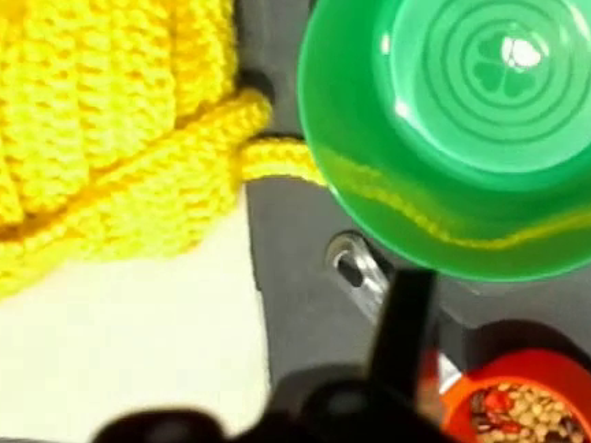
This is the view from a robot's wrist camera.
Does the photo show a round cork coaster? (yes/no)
no
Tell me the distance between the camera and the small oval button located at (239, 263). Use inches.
The camera can't see the small oval button from here.
Find the green bowl and give the pixel.
(500, 144)
